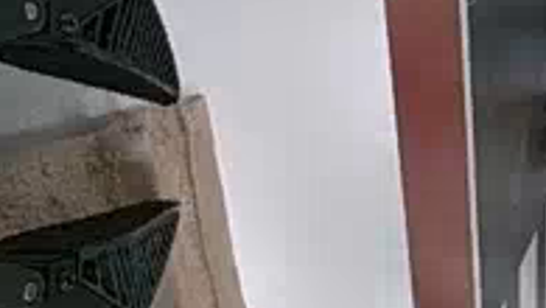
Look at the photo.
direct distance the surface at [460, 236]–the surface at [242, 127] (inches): 119.8
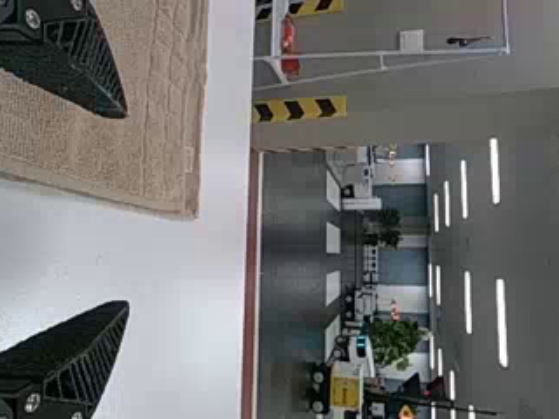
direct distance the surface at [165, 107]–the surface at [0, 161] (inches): 7.2
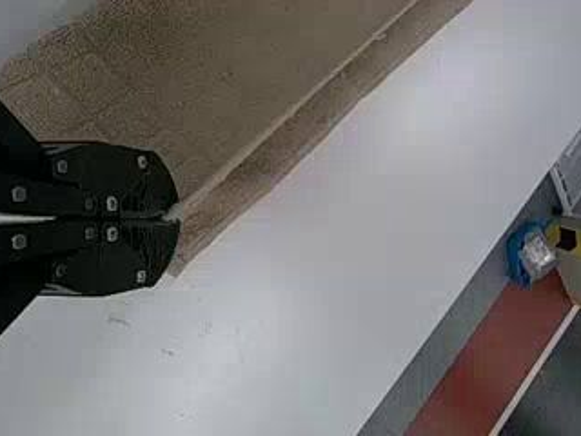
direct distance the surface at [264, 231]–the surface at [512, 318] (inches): 92.5
